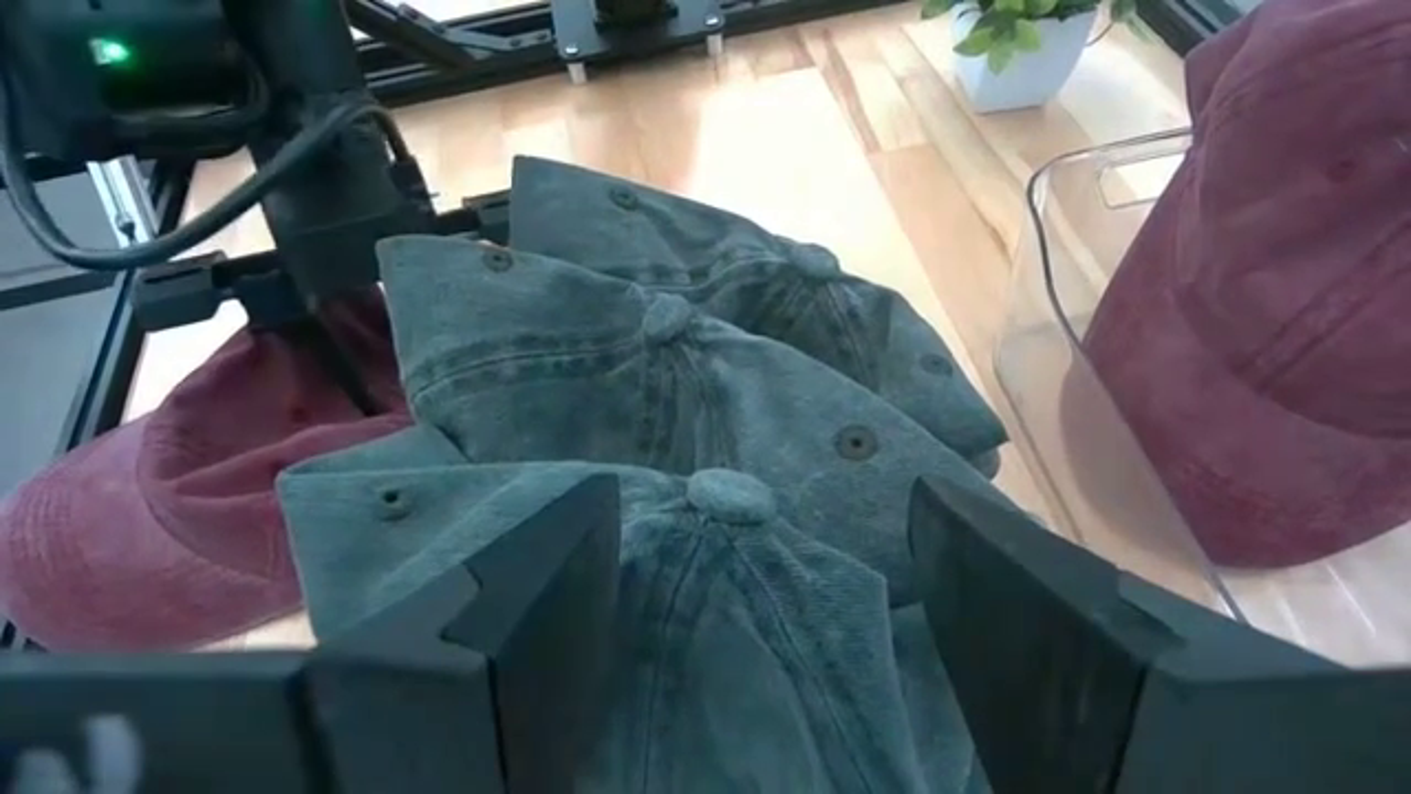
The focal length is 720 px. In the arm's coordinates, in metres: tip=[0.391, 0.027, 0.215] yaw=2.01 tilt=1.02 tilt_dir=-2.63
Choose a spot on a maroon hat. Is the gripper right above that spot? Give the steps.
Maroon hat: pixel (144, 548)
Spot straight below the gripper: (792, 777)
Gap right in the picture ≈ -0.284 m
Gap up in the picture ≈ 0.088 m
Picture right, in the arm's axes = (cos(yaw), sin(yaw)) = (cos(2.01), sin(2.01)) = (-0.425, 0.905)
Picture up, in the arm's axes = (-sin(yaw), cos(yaw)) = (-0.905, -0.425)
Move = gap right * picture right + gap up * picture up = -0.284 * (-0.425, 0.905) + 0.088 * (-0.905, -0.425) = (0.041, -0.294) m
Target = tip + move = (0.391, 0.027) + (0.041, -0.294) = (0.432, -0.267) m
Length of the move = sqrt(0.041^2 + (-0.294)^2) = 0.297 m
Lined up (within 0.02 m)? 0.297 >= 0.02, so no
